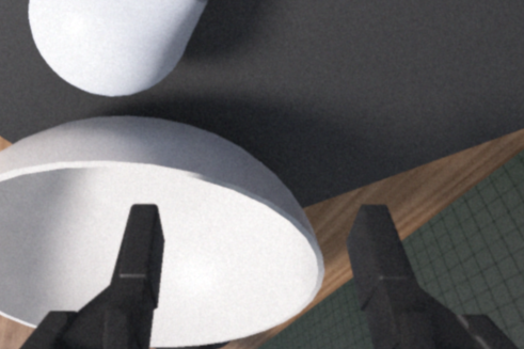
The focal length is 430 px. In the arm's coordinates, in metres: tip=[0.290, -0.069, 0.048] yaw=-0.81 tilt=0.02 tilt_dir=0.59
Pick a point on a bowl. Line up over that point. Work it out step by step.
Bowl: pixel (83, 215)
Going straight down, the gripper lands at: (246, 65)
Gap right in the picture ≈ -0.101 m
Gap up in the picture ≈ -0.112 m
Picture right, in the arm's axes = (cos(yaw), sin(yaw)) = (cos(-0.81), sin(-0.81)) = (0.689, -0.724)
Picture up, in the arm's axes = (-sin(yaw), cos(yaw)) = (0.724, 0.689)
Move = gap right × picture right + gap up × picture up = -0.101 × (0.689, -0.724) + (-0.112) × (0.724, 0.689) = (-0.151, -0.004) m
Target = tip + move = (0.290, -0.069) + (-0.151, -0.004) = (0.139, -0.073) m
Distance to move = √((-0.151)² + (-0.004)²) = 0.151 m
Lined up before the move (within 0.02 m)? 0.151 ≥ 0.02, so no
